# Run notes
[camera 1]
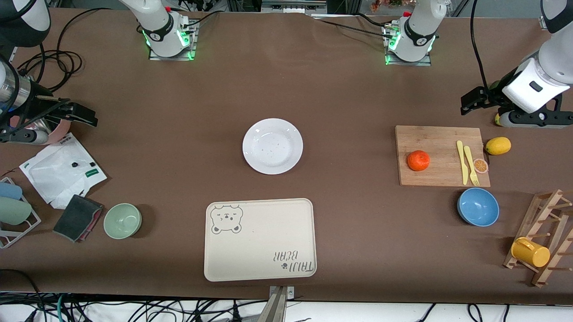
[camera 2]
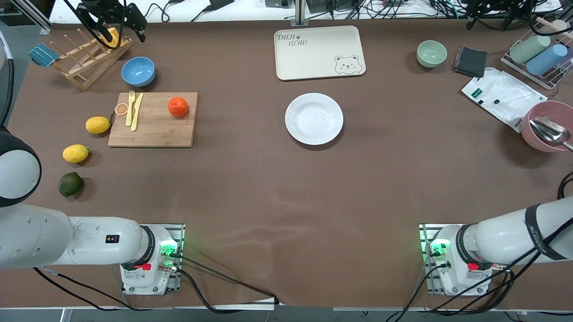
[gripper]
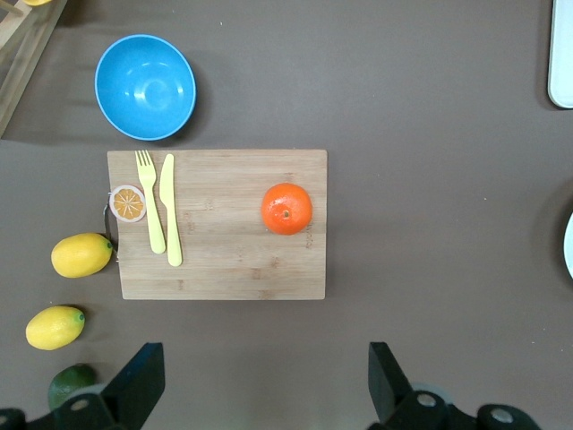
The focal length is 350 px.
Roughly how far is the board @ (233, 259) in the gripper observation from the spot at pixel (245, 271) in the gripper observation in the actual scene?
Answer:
about 26 mm
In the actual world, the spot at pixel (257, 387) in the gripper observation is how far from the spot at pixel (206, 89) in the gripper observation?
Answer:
about 500 mm
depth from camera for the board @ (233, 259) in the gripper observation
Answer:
about 548 mm
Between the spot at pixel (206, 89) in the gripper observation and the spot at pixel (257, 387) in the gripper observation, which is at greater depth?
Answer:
the spot at pixel (257, 387) in the gripper observation
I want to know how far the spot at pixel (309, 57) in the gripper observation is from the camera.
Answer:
about 502 mm
